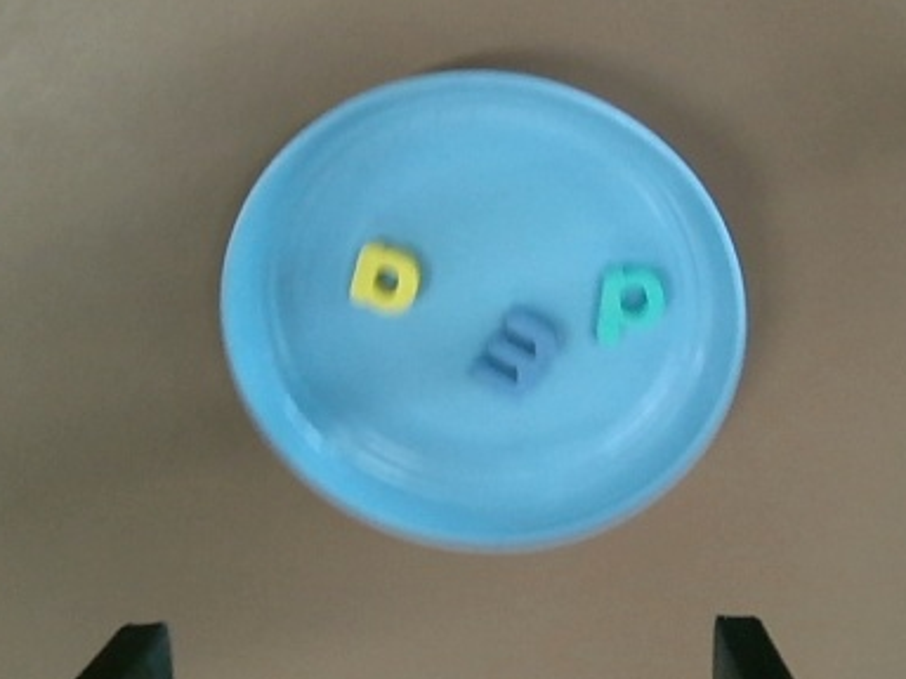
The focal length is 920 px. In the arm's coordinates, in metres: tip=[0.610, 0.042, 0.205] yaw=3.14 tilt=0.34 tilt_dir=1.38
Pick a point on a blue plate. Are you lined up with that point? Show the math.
Blue plate: pixel (484, 314)
Going straight down, the gripper lands at: (511, 234)
Offset right in the picture ≈ -0.011 m
Offset up in the picture ≈ -0.034 m
Picture right, in the arm's axes = (cos(yaw), sin(yaw)) = (cos(3.14), sin(3.14)) = (-1.000, 0.002)
Picture up, in the arm's axes = (-sin(yaw), cos(yaw)) = (-0.002, -1.000)
Move = offset right × picture right + offset up × picture up = -0.011 × (-1.000, 0.002) + (-0.034) × (-0.002, -1.000) = (0.011, 0.034) m
Target = tip + move = (0.610, 0.042) + (0.011, 0.034) = (0.621, 0.076) m
Length of the move = √(0.011² + 0.034²) = 0.036 m
Lined up (within 0.02 m)? 0.036 ≥ 0.02, so no
